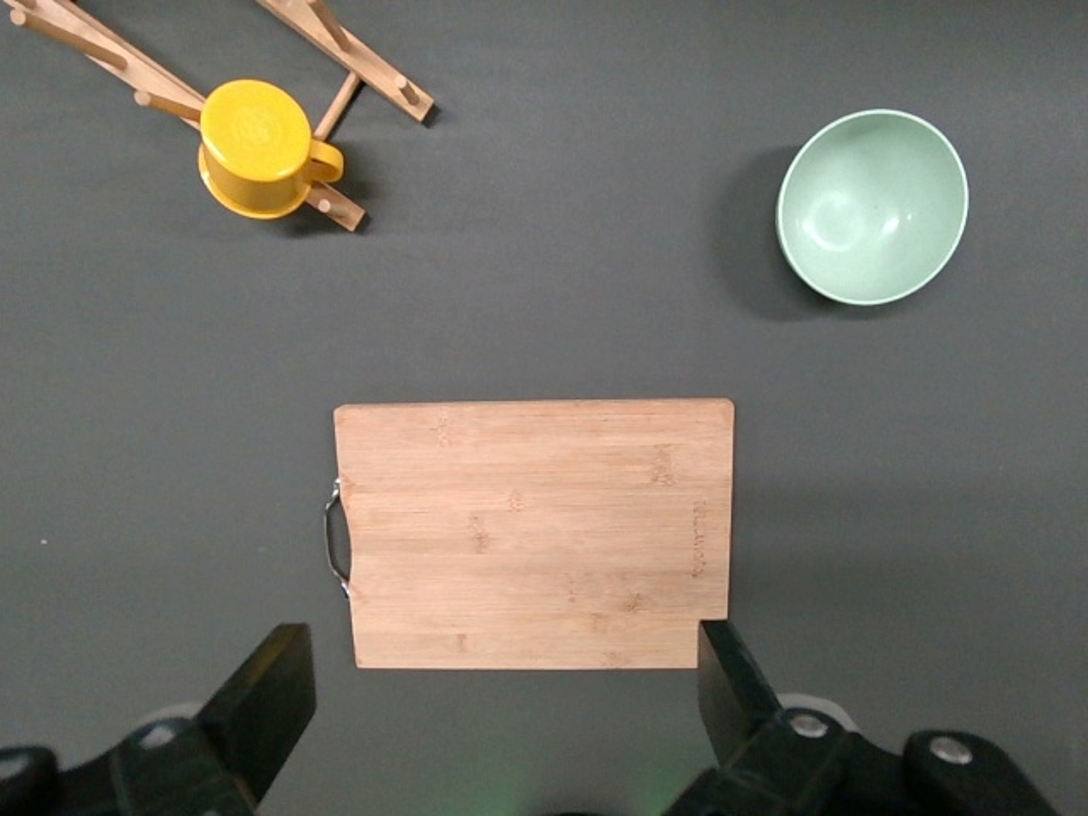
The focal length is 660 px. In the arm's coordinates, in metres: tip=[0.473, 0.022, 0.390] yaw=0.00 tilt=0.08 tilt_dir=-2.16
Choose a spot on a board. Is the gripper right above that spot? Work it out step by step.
Board: pixel (549, 534)
Spot straight below the gripper: (557, 419)
Offset right in the picture ≈ -0.008 m
Offset up in the picture ≈ -0.101 m
Picture right, in the arm's axes = (cos(yaw), sin(yaw)) = (cos(0.00), sin(0.00)) = (1.000, 0.000)
Picture up, in the arm's axes = (-sin(yaw), cos(yaw)) = (0.000, 1.000)
Move = offset right × picture right + offset up × picture up = -0.008 × (1.000, 0.000) + (-0.101) × (0.000, 1.000) = (-0.008, -0.101) m
Target = tip + move = (0.473, 0.022) + (-0.008, -0.101) = (0.465, -0.079) m
Distance to move = √((-0.008)² + (-0.101)²) = 0.101 m
Lined up (within 0.02 m)? 0.101 ≥ 0.02, so no
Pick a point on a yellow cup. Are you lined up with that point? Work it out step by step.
Yellow cup: pixel (262, 160)
Spot straight below the gripper: (557, 419)
Offset right in the picture ≈ -0.184 m
Offset up in the picture ≈ 0.188 m
Picture right, in the arm's axes = (cos(yaw), sin(yaw)) = (cos(0.00), sin(0.00)) = (1.000, 0.000)
Picture up, in the arm's axes = (-sin(yaw), cos(yaw)) = (0.000, 1.000)
Move = offset right × picture right + offset up × picture up = -0.184 × (1.000, 0.000) + 0.188 × (0.000, 1.000) = (-0.184, 0.188) m
Target = tip + move = (0.473, 0.022) + (-0.184, 0.188) = (0.289, 0.210) m
Distance to move = √((-0.184)² + 0.188²) = 0.263 m
Lined up (within 0.02 m)? 0.263 ≥ 0.02, so no
